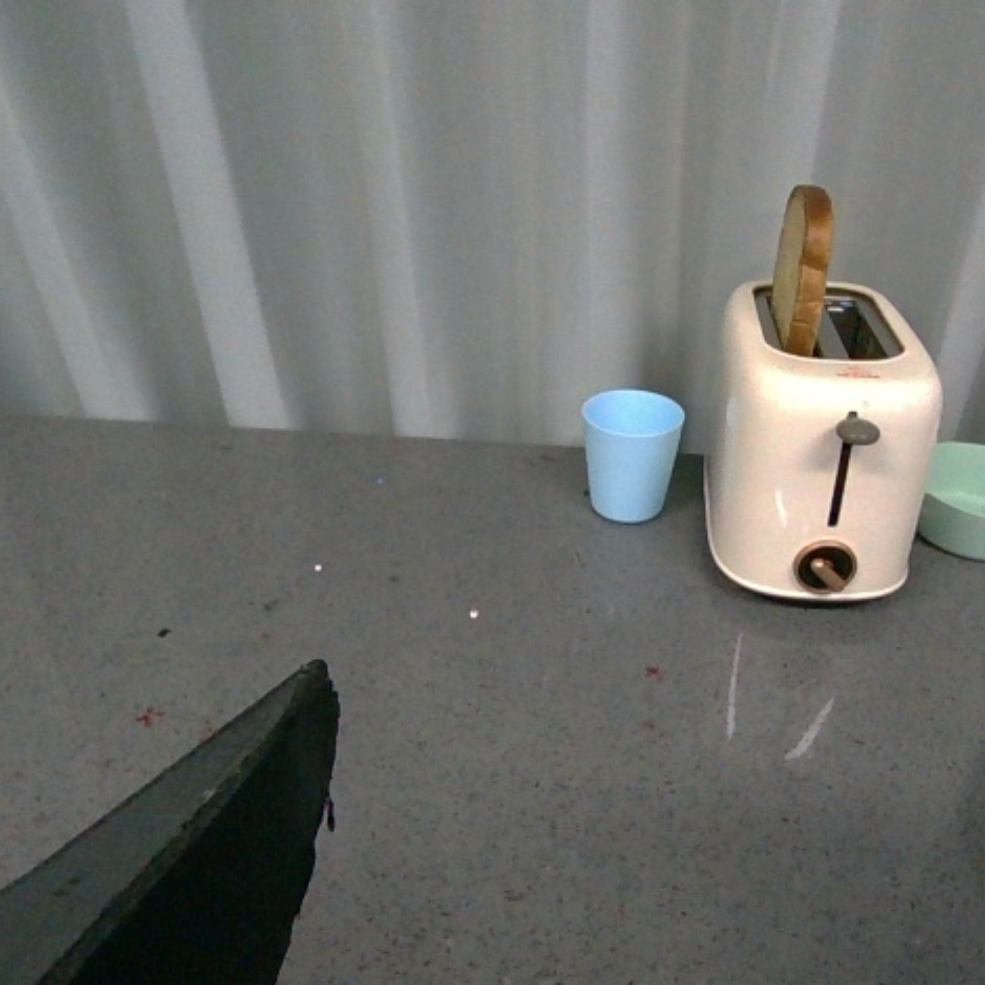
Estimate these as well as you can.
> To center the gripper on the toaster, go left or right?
right
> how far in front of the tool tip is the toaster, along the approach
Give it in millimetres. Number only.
379
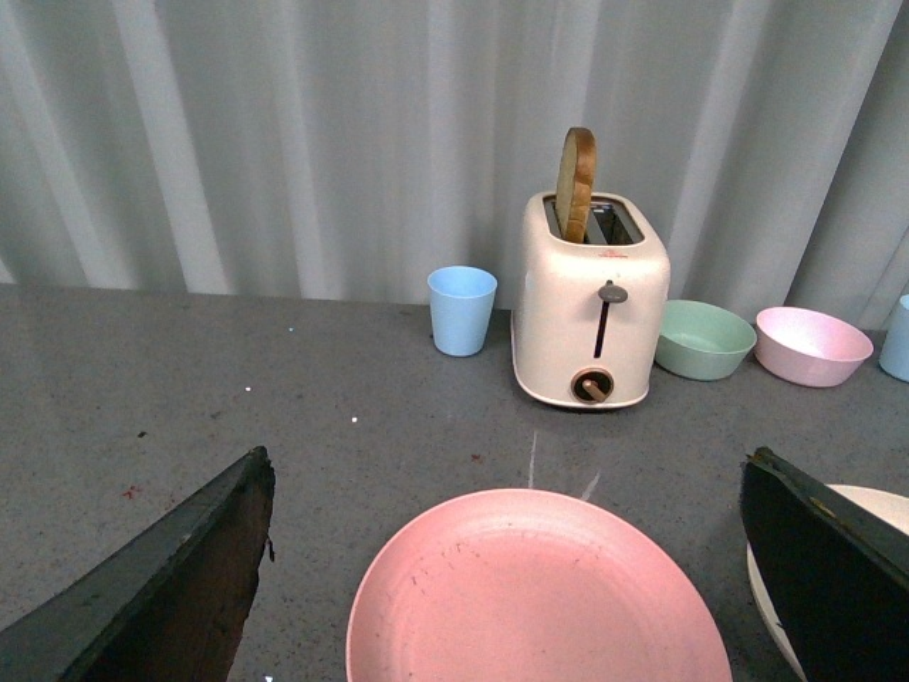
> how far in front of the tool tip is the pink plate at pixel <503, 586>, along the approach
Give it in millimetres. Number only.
187
